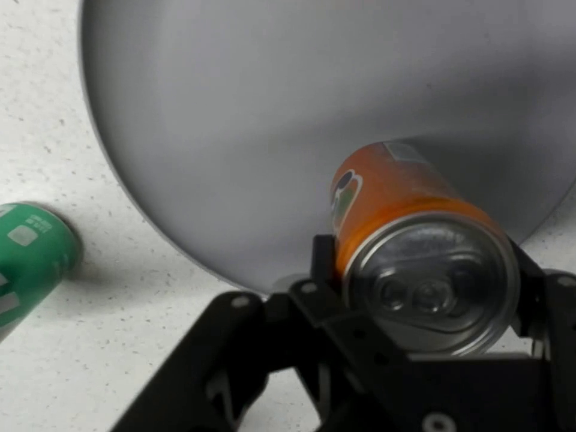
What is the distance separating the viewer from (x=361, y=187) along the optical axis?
17.0 cm

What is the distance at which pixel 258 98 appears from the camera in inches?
9.24

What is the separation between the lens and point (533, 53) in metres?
0.21

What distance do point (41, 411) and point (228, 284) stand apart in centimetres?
21.6

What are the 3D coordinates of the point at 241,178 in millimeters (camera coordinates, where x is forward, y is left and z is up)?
(257, 26, 22)

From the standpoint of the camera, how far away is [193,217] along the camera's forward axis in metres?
0.27

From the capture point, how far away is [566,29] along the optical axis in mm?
204

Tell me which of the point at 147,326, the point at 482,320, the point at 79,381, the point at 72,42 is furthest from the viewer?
the point at 79,381

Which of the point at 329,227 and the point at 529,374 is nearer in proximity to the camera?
the point at 529,374

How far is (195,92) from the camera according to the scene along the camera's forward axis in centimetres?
23.6

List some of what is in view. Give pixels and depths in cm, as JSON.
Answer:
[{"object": "orange can", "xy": [398, 179], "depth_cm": 15.8}, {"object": "plate", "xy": [242, 120], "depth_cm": 24.1}]

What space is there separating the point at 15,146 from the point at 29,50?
57mm

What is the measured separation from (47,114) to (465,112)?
22.9cm

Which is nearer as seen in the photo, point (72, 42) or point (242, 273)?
point (72, 42)

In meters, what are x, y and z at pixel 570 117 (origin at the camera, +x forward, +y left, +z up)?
(0.222, -0.152, 0.053)

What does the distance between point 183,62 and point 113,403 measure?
27.5 cm

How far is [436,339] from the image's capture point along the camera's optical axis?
0.14m

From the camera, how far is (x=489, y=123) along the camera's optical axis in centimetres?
22.9
